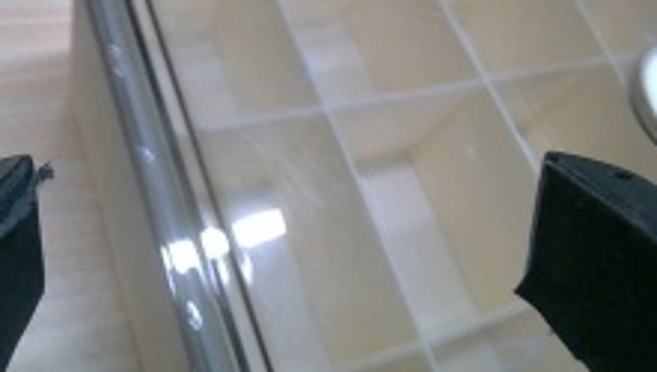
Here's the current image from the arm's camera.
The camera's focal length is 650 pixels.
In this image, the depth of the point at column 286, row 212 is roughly 0.202 meters.
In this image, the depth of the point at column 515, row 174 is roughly 0.201 meters.
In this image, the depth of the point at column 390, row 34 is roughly 0.232 meters.
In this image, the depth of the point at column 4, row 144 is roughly 0.181 meters.
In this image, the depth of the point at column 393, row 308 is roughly 0.164 meters.
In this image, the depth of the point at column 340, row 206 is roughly 0.176 meters.
